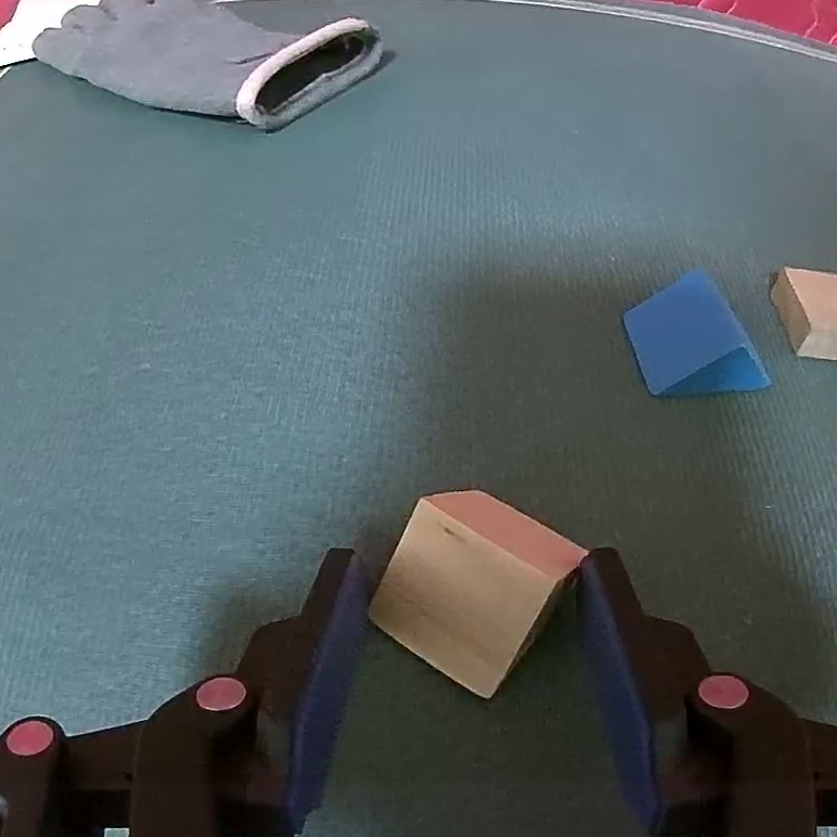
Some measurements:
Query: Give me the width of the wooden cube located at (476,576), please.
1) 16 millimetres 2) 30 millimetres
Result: 2) 30 millimetres
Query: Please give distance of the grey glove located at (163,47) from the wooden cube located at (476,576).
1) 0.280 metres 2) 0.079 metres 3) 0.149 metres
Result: 1) 0.280 metres
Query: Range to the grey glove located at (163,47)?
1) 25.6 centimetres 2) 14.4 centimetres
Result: 1) 25.6 centimetres
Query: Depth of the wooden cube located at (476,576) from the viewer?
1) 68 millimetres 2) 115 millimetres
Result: 2) 115 millimetres
